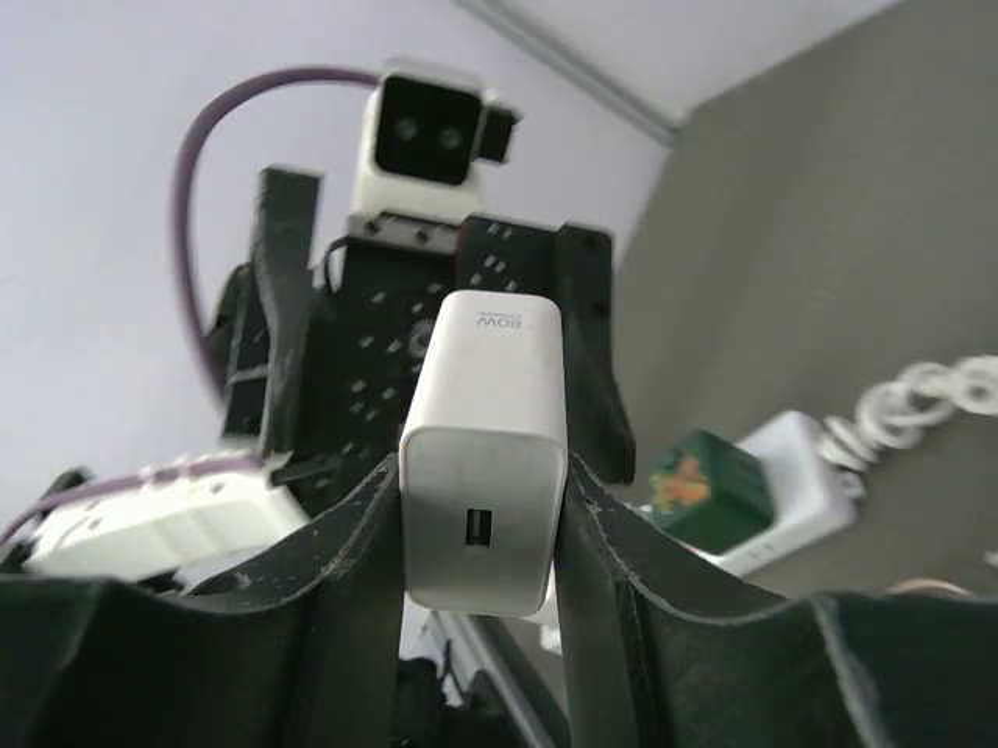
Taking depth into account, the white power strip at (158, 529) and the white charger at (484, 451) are 12.9 inches apart.
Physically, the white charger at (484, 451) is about 2.9 inches in length.
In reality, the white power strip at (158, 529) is 2.1 inches wide.
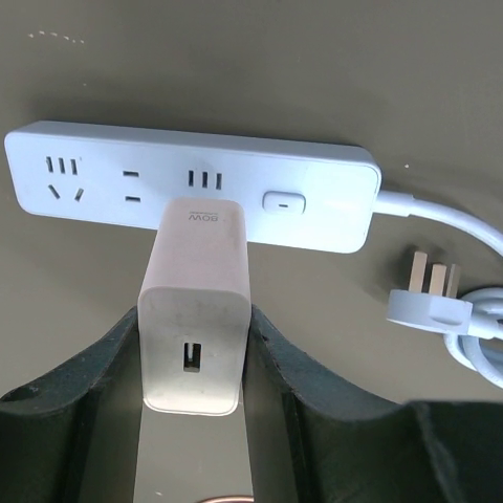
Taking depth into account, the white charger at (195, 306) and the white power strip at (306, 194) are 3.6 inches apart.
